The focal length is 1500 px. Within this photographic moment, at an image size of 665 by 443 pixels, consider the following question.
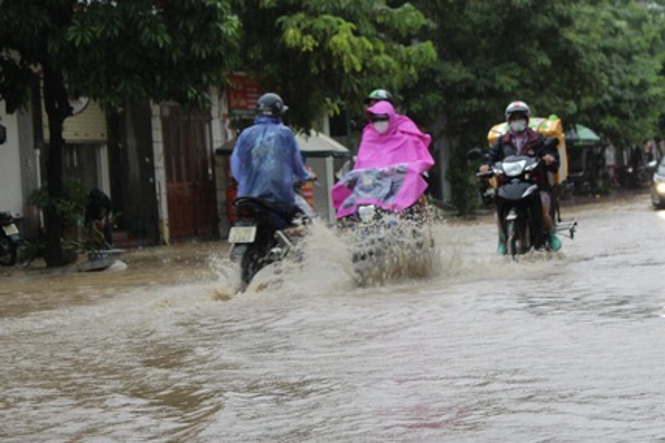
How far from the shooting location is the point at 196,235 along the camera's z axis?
107 feet

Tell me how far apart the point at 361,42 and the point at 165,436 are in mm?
21973

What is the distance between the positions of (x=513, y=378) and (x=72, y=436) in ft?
6.85

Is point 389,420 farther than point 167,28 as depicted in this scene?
No

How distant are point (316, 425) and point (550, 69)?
3431 centimetres

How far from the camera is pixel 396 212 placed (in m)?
12.8

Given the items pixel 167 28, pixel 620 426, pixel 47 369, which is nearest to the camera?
pixel 620 426

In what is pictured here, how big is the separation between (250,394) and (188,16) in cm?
1453

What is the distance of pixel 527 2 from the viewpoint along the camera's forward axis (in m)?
38.0

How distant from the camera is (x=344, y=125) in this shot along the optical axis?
3774cm

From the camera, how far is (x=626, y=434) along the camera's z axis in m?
5.52

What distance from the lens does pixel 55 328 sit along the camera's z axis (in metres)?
11.5

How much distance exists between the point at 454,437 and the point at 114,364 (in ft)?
11.8

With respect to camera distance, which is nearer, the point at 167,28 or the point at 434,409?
the point at 434,409

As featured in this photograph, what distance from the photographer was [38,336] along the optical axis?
10.9 m

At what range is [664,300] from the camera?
33.9ft

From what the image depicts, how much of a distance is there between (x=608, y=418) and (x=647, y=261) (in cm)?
889

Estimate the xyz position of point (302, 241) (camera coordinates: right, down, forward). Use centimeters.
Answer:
(-25, 17, 1255)

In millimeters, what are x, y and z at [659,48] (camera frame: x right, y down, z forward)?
(14248, -7519, 64683)

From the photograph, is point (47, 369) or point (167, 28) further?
point (167, 28)

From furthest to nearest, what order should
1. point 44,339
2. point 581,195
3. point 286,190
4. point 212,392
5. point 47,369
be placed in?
point 581,195
point 286,190
point 44,339
point 47,369
point 212,392

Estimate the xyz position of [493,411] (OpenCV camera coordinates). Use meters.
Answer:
(0.67, 0.79, 6.19)

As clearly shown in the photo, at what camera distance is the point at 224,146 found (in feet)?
105
